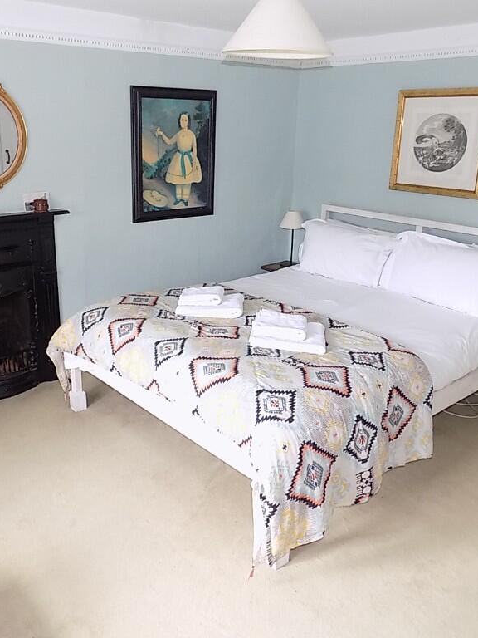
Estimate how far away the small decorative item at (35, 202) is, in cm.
306.1
